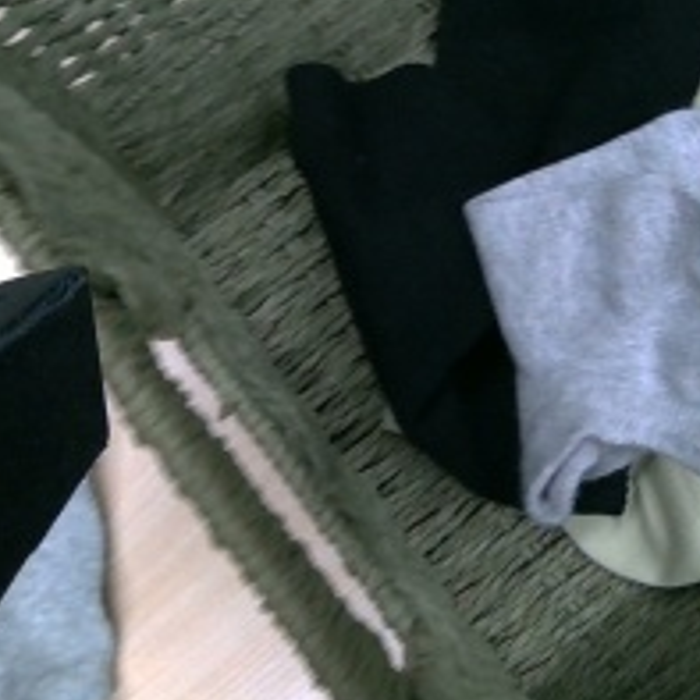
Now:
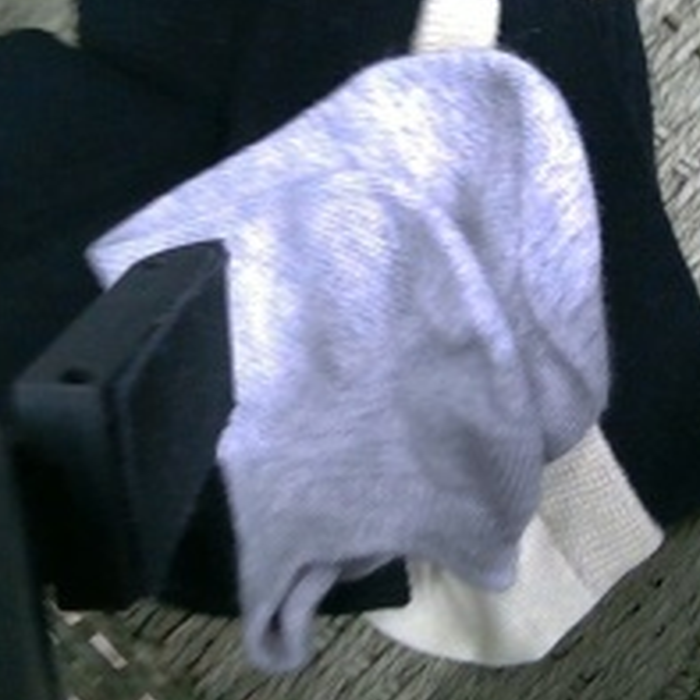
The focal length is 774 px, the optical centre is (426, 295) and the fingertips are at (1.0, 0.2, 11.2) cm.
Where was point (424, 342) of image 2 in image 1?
[684, 299]
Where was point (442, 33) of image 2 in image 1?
out of view
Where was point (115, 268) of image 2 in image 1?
[482, 220]
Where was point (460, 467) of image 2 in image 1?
out of view
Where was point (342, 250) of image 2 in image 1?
[644, 225]
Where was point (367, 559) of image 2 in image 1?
[622, 450]
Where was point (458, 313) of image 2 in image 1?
out of view
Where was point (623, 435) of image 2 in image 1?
out of view
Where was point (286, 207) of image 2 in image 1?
[602, 195]
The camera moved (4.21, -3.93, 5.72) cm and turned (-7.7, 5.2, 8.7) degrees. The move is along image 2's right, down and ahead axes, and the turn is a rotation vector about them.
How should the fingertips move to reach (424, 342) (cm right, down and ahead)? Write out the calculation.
Match in image 1: (684, 299)
Lens distortion: small
Without the rotation = (684, 299) rotated by (7.7, -5.2, -8.7) degrees = (601, 163)
Shift in y = 163 - 342 = -179 px
Pixels from centre = 163 - 295 = -132 px
Depth = (focal length * move down - pixels from centre * move ahead) / shift = (774 * (-3.93) - (-132) * 5.72) / (-179) = (-3041.82 - (-755.04)) / (-179) = -2286.78 / (-179) = 12.8 cm
Right of the camera = (x - centre x) * depth / focal length = (424 - 426) * 12.8 / 774 = 0.0 cm
Down from the camera = (y - centre y) * depth / focal length = (342 - 295) * 12.8 / 774 = 0.8 cm
Offset = (right, down, depth) - fingertips = (0.0, 0.8, 12.8) - (1.0, 0.2, 11.2) = (-1.0, 0.6, 1.6) cm
Is that point where the fingertips would close? maybe
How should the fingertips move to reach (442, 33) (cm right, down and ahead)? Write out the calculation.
Match in image 1: out of view, so can't triangulate
Depth ≈ 13.7 cm
Right of the camera = (x - centre x) * depth / focal length = (442 - 426) * 13.7 / 774 = 0.3 cm
Down from the camera = (y - centre y) * depth / focal length = (33 - 295) * 13.7 / 774 = -4.6 cm
Offset = (right, down, depth) - fingertips = (0.3, -4.6, 13.7) - (1.0, 0.2, 11.2) = (-0.7, -4.8, 2.5) cm
Is that point where the fingertips would close? no
